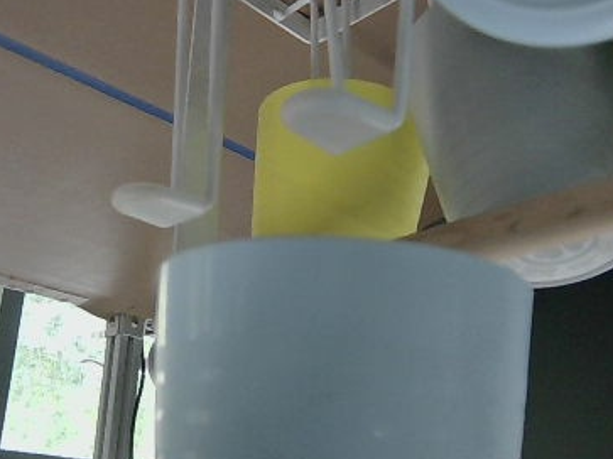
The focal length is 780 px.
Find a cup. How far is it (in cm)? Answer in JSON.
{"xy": [341, 395], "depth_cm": 10.2}
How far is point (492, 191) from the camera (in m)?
0.229
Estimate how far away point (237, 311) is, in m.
0.108
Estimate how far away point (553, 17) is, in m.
0.127
